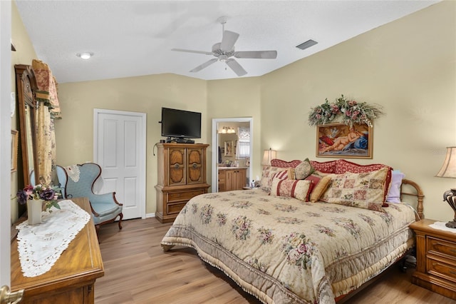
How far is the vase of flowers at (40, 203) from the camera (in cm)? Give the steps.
Edge pixels: (16, 194), (59, 194)
True size ≈ 30.2 cm
Apparent size = 59 - 16 = 43 px
Focal length ≈ 230 px
Distance = focal length · true size / apparent size = 230 · 30.2 / 43 = 161.5 cm
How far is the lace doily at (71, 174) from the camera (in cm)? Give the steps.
Edge pixels: (69, 165), (77, 182)
True size ≈ 29.1 cm
Apparent size = √((77 - 69)² + (182 - 165)²) = 19 px
Distance = focal length · true size / apparent size = 230 · 29.1 / 19 = 352.3 cm
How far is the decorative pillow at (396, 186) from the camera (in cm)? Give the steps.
Edge pixels: (397, 170), (393, 203)
True size ≈ 39.4 cm
Apparent size = √((397 - 393)² + (203 - 170)²) = 33 px
Distance = focal length · true size / apparent size = 230 · 39.4 / 33 = 274.6 cm
